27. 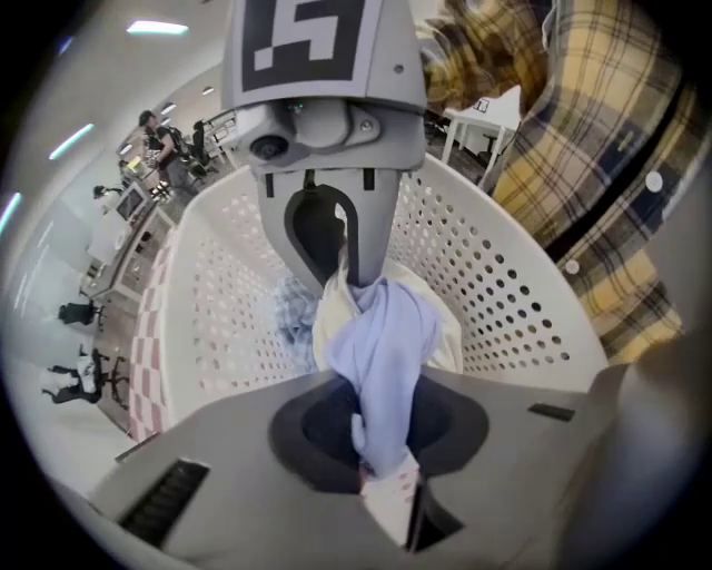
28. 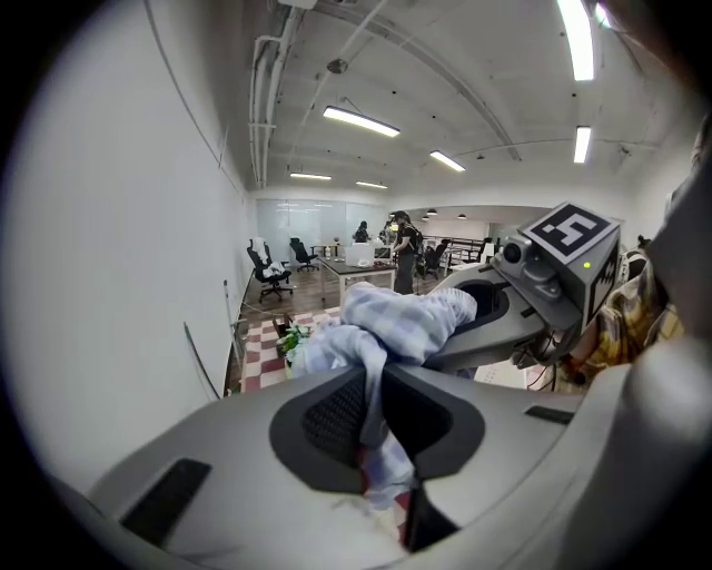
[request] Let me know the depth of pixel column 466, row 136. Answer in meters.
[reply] Approx. 2.678 m
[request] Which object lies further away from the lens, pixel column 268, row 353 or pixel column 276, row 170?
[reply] Pixel column 276, row 170
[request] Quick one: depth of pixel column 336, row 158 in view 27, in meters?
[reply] Approx. 0.078 m
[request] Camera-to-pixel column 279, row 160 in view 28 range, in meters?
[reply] Approx. 4.136 m
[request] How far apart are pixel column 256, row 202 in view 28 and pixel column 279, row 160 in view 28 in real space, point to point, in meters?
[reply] Approx. 1.487 m
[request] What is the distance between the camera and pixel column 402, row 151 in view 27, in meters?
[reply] Approx. 0.070 m
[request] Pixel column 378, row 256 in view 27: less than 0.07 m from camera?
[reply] No
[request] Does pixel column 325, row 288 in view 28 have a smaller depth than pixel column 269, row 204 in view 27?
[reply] No
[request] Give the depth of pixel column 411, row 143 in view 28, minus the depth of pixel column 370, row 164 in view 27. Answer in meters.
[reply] 3.425 m
